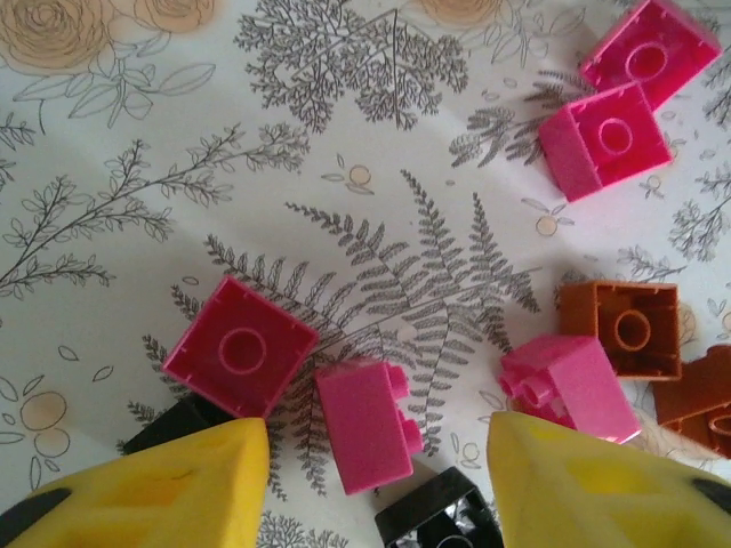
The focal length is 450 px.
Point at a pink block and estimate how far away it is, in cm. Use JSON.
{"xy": [658, 46], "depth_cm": 15.4}
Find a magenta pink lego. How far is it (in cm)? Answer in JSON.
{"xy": [242, 351], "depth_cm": 12.6}
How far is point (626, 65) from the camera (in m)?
0.159
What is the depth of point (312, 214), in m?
0.155
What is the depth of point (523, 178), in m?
0.169
